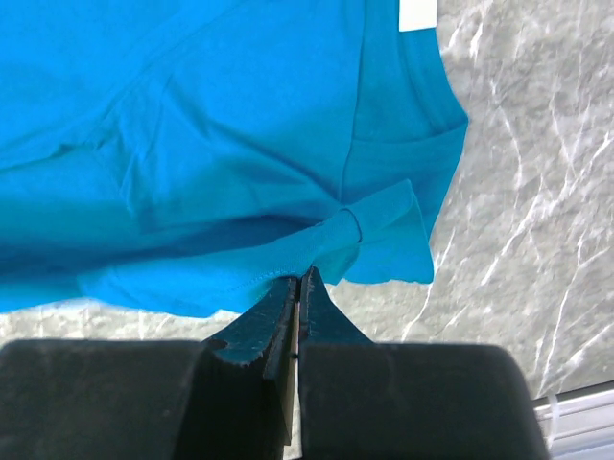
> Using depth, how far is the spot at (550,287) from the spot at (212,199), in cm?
28.7 centimetres
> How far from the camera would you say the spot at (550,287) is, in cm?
It's roughly 31.8 centimetres from the lens.
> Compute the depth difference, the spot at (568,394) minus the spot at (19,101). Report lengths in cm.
The gap is 11.8 centimetres.
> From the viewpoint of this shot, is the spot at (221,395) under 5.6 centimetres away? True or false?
true
